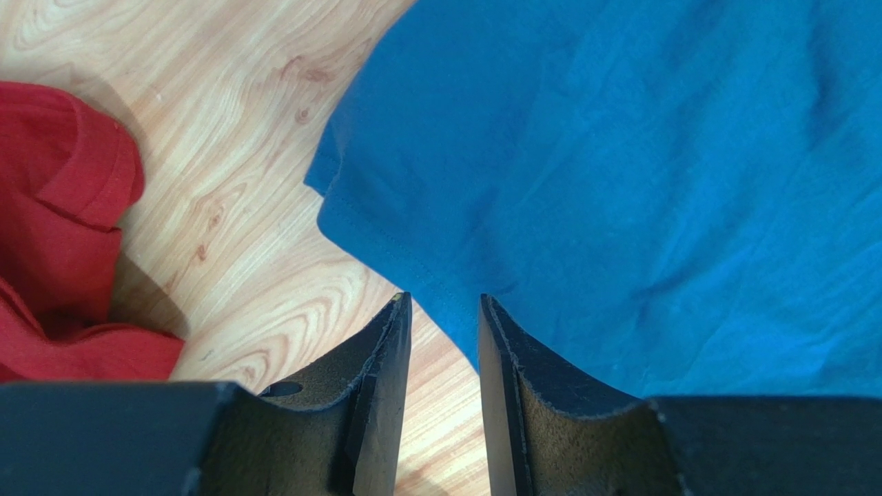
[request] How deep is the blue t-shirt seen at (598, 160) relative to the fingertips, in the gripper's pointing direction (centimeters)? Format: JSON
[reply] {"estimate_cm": 9.0}
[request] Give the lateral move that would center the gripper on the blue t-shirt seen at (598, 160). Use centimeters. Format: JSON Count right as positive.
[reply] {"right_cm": 7.2}
